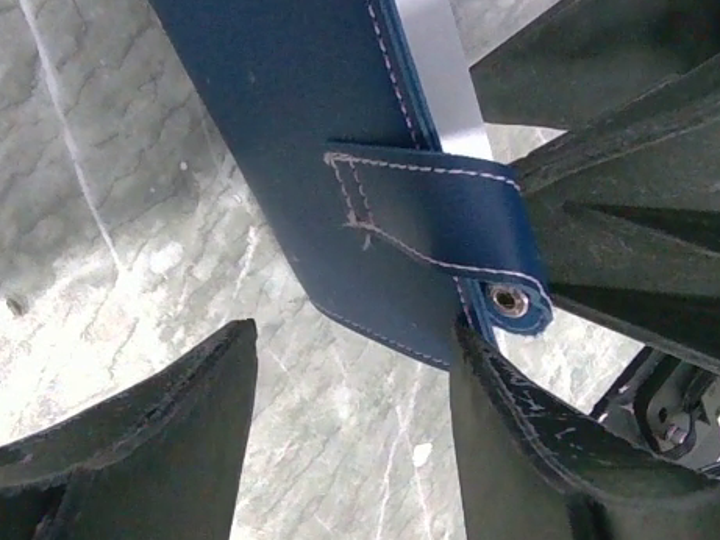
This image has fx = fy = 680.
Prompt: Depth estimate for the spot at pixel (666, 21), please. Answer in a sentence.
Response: It's about 17.5 cm away.

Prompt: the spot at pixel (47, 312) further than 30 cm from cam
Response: No.

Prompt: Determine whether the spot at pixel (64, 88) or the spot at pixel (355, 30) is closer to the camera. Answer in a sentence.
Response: The spot at pixel (355, 30) is closer.

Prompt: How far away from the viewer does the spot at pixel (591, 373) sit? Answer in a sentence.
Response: That's 31.6 cm.

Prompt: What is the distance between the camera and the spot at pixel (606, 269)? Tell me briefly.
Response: 13.8 cm.

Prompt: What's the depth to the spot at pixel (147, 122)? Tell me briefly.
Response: 17.4 cm, roughly.

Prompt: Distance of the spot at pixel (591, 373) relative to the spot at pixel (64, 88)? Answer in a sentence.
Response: They're about 25.4 cm apart.

